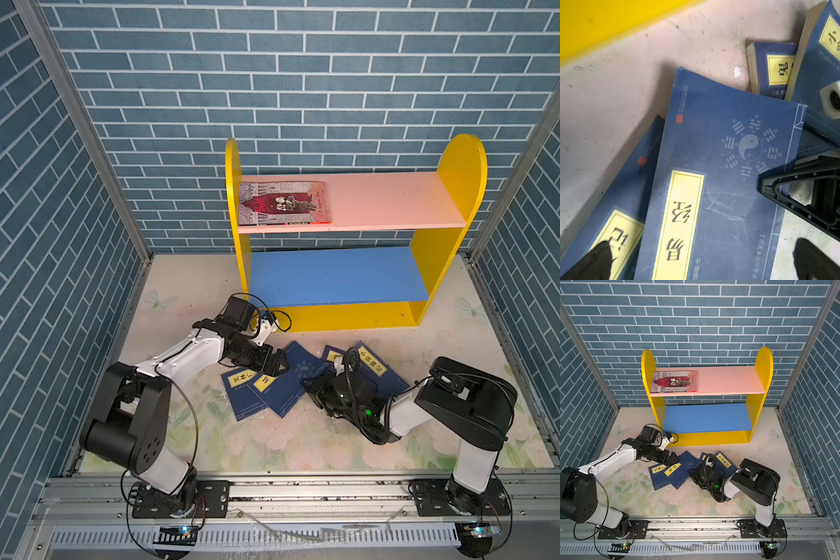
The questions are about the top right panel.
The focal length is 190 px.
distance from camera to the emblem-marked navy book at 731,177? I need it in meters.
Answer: Roughly 0.169 m.
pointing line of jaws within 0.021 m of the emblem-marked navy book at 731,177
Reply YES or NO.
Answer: NO
